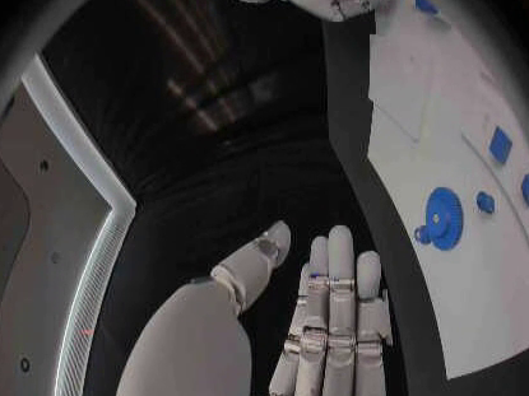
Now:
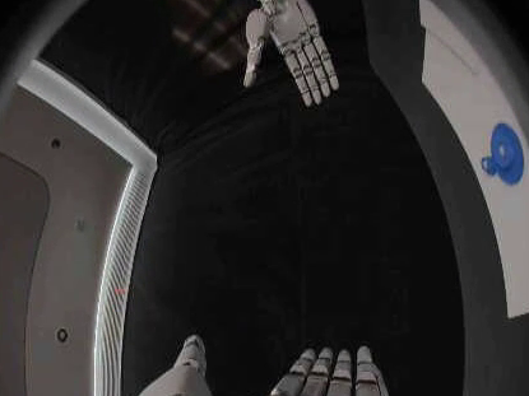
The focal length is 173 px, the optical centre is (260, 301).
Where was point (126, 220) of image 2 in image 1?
[99, 263]
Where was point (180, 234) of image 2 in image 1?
[148, 288]
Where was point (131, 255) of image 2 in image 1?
[100, 299]
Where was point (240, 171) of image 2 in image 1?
[209, 234]
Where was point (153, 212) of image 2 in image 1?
[125, 259]
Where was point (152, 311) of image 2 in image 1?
[116, 360]
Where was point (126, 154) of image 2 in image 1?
[107, 196]
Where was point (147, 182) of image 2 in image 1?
[123, 228]
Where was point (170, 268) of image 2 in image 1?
[136, 320]
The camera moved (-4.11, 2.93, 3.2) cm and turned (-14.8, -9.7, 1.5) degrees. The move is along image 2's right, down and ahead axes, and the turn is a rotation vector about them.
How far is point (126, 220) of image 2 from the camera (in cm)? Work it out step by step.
Match in image 1: (99, 263)
Lens distortion: too large to triangulate
Estimated depth ≈ 115.7 cm
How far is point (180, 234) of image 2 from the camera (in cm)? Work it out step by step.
Match in image 1: (148, 288)
Lens distortion: too large to triangulate
Estimated depth ≈ 100.8 cm
